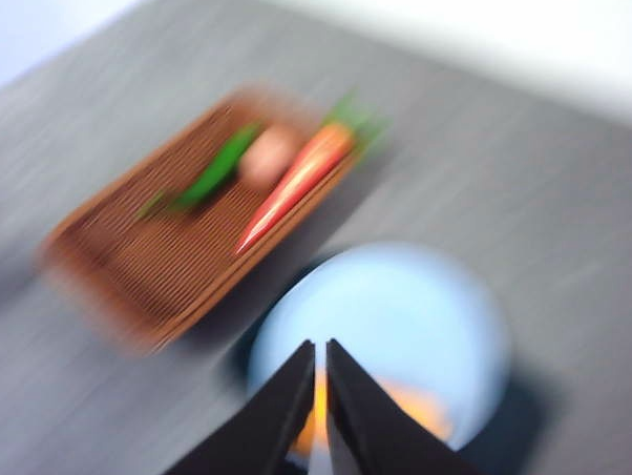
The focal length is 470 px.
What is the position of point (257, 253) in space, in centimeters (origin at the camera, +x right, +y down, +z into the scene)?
(-5.5, 1.5, 44.5)

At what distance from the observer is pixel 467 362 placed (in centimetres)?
41.8

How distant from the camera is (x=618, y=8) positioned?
0.518m

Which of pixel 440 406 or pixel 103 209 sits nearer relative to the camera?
pixel 440 406

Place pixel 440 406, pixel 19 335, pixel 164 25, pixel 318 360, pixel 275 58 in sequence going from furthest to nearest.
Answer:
pixel 164 25, pixel 275 58, pixel 19 335, pixel 318 360, pixel 440 406

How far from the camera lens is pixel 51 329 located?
1.578 ft

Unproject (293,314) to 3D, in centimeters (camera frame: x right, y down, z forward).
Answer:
(-2.1, 7.3, 44.9)

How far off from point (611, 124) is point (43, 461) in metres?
0.703

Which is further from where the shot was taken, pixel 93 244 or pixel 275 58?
pixel 275 58

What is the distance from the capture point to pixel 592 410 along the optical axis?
392 mm

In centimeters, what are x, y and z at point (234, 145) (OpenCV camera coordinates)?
(-9.7, -10.9, 56.3)

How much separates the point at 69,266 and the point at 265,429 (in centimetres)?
43.5

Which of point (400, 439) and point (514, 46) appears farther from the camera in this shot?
point (514, 46)

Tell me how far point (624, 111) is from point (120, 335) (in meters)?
0.642

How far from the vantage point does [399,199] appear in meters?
0.546

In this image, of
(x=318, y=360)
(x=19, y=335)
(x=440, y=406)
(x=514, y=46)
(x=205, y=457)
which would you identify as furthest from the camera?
(x=514, y=46)

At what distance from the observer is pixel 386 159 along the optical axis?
1.921 feet

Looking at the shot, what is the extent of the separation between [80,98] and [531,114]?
637 millimetres

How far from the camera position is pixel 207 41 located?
772 mm

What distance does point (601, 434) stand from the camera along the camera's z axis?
38.0 centimetres

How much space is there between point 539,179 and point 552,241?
8.7cm

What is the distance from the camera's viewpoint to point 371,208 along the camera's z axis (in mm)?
542

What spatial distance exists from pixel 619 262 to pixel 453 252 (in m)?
0.161
